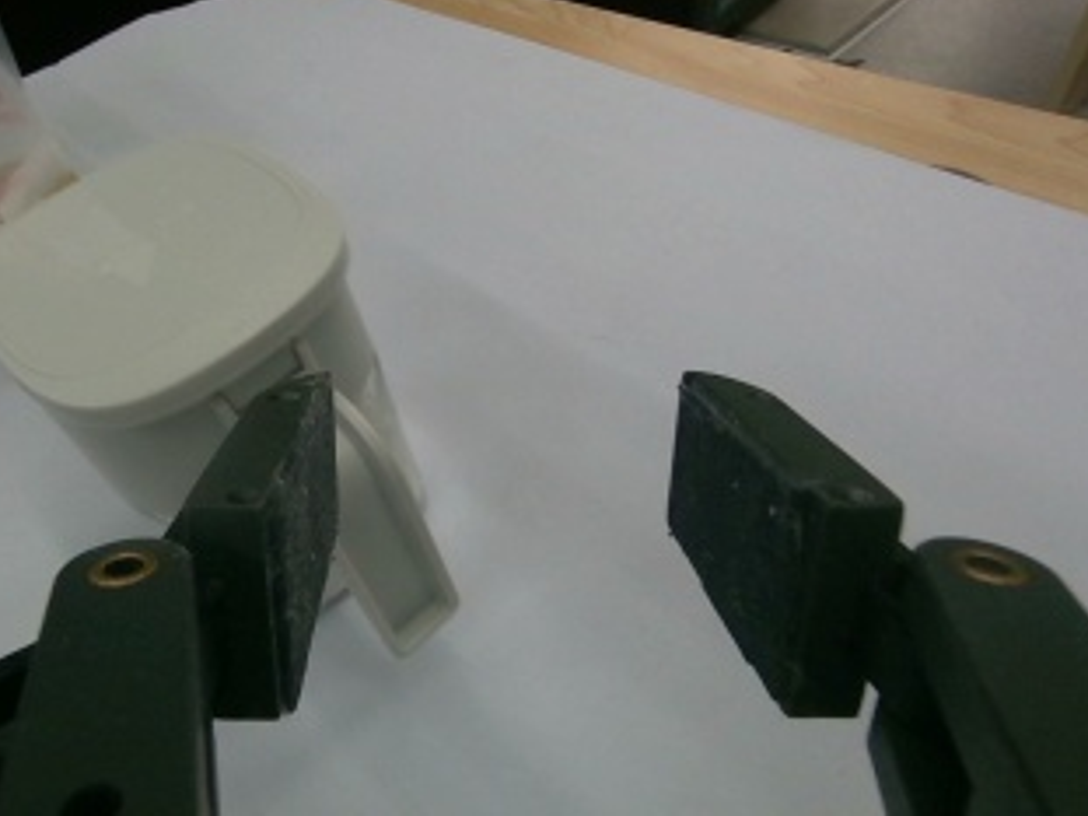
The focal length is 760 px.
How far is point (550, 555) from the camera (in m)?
0.226
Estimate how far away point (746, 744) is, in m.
0.183
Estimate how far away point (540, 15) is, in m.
0.504
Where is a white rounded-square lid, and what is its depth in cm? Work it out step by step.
Pixel: (152, 281)
Edge pixels: (12, 370), (304, 183)
Span in the image = √((304 - 12)² + (370 - 183)²) = 347 px
True span ≈ 7.7 cm
Depth = focal length · true span / span in the image = 760 · 7.7 / 347 = 16.9 cm
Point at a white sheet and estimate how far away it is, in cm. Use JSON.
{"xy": [613, 236], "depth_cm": 31.5}
